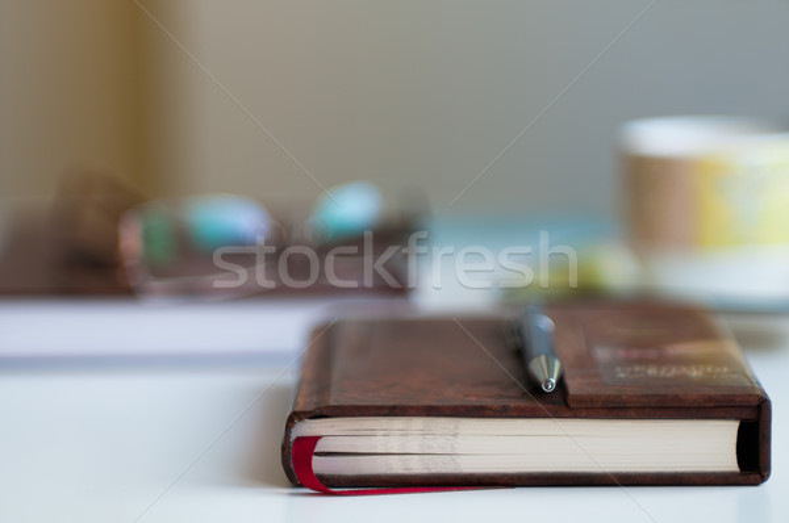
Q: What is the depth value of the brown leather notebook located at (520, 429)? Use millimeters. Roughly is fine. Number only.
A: 408
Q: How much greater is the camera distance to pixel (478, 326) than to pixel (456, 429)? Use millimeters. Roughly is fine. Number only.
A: 78
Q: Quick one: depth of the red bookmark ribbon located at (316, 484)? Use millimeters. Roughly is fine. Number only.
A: 409
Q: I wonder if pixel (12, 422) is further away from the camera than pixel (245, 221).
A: Nope.
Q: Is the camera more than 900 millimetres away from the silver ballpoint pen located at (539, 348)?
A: Nope.
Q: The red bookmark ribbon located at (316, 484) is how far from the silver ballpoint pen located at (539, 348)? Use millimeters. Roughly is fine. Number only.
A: 79
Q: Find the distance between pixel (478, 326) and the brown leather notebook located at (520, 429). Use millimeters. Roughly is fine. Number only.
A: 84
